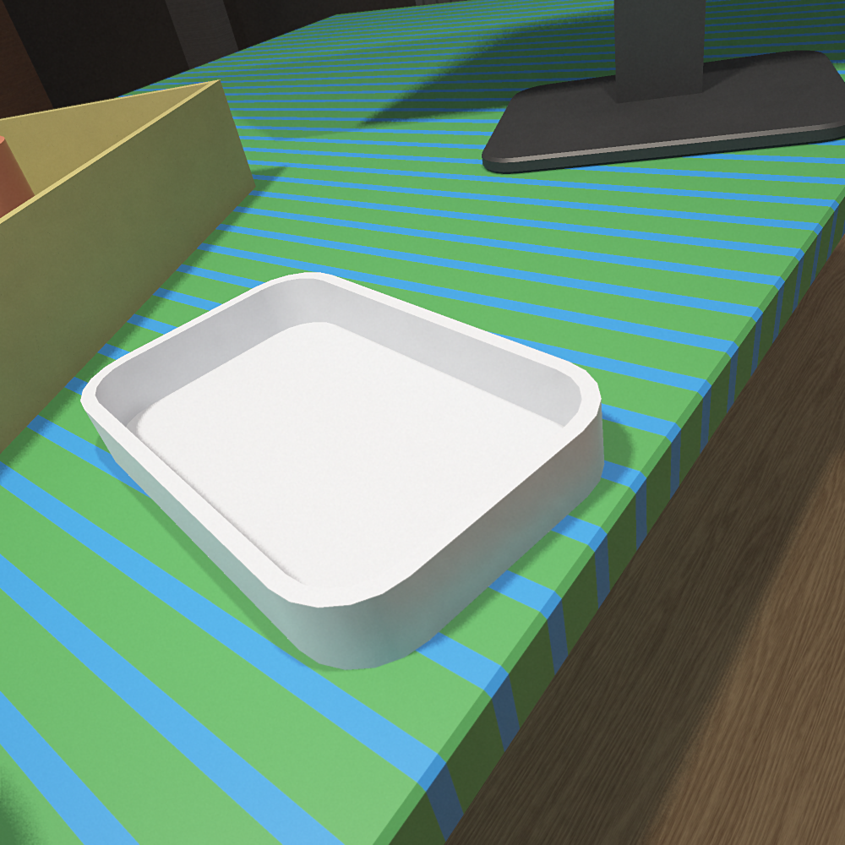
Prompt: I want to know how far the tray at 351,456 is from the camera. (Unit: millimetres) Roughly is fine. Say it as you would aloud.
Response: two hundred fifty-one millimetres

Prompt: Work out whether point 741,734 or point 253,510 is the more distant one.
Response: point 741,734

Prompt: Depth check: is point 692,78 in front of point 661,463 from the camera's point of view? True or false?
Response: false

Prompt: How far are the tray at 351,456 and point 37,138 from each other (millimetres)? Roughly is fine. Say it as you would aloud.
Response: four hundred forty-eight millimetres

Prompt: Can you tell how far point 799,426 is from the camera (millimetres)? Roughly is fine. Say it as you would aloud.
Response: one thousand one hundred forty millimetres

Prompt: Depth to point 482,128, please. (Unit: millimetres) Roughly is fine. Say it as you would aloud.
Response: five hundred forty millimetres

